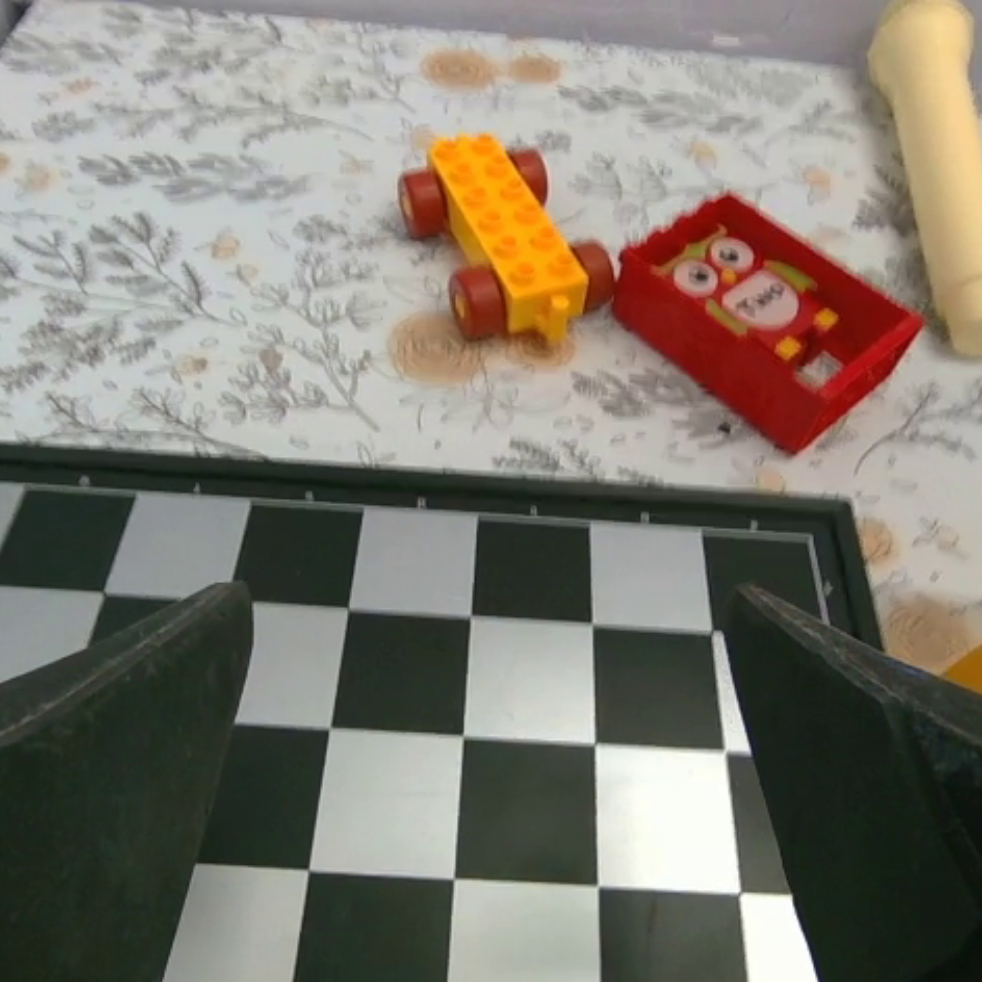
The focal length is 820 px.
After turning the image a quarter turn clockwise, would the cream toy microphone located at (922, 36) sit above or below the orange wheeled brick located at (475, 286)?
Below.
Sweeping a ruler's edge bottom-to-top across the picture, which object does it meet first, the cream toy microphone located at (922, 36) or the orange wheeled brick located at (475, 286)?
The orange wheeled brick.
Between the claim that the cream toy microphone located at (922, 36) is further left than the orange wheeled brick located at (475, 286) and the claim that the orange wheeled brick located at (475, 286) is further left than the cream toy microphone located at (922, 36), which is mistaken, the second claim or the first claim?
The first claim.
